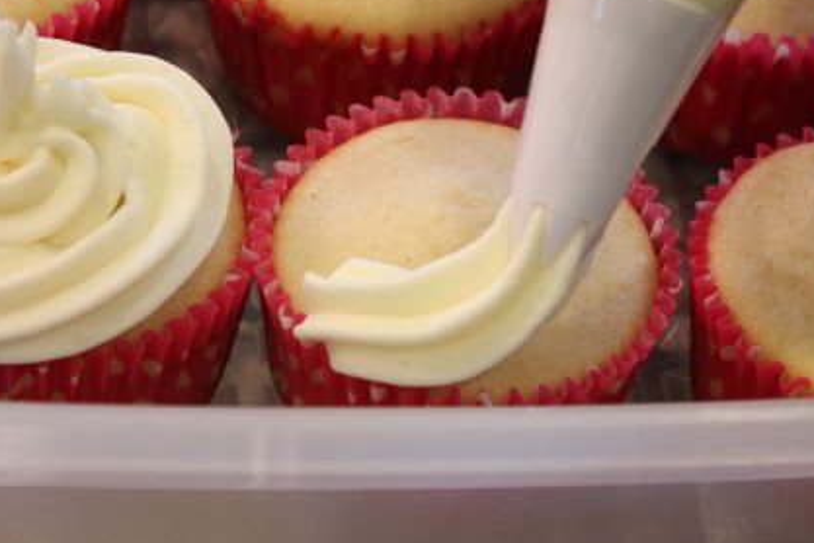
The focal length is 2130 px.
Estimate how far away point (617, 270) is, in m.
0.347
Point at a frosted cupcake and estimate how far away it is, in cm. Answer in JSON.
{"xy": [428, 217], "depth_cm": 33.8}
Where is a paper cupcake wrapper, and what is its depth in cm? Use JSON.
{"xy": [766, 374], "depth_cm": 34.1}
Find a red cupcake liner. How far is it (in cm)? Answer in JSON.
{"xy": [346, 391], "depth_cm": 33.5}
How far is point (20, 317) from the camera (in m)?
0.320
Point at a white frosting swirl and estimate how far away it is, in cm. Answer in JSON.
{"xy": [444, 305], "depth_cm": 31.6}
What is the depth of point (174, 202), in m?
0.333
